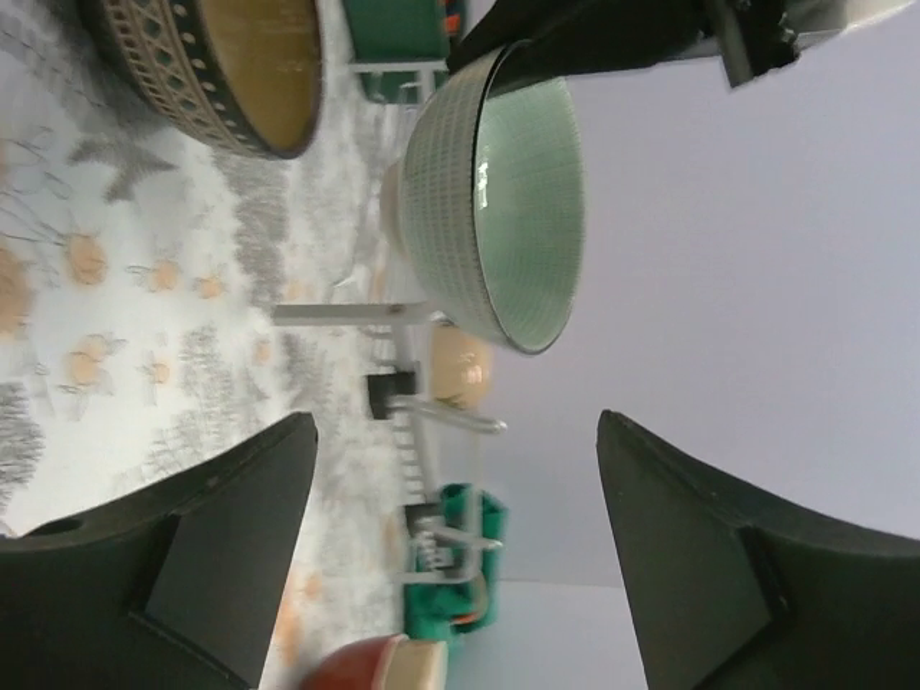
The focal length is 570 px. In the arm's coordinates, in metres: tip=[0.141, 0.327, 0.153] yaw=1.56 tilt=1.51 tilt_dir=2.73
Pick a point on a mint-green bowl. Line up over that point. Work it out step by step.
Mint-green bowl: pixel (490, 193)
Going straight down, the gripper lands at: (7, 433)
Error right in the image ~ 0.071 m
Error up in the image ~ 0.115 m
Image right, in the arm's axes = (cos(yaw), sin(yaw)) = (cos(1.56), sin(1.56)) = (0.011, 1.000)
Image up, in the arm's axes = (-sin(yaw), cos(yaw)) = (-1.000, 0.011)
Move = error right * image right + error up * image up = 0.071 * (0.011, 1.000) + 0.115 * (-1.000, 0.011) = (-0.114, 0.072) m
Goal = tip + move = (0.141, 0.327) + (-0.114, 0.072) = (0.027, 0.399) m
Length of the move = sqrt((-0.114)**2 + 0.072**2) = 0.135 m
Lined up before moving (within 0.02 m)? 0.135 >= 0.02, so no
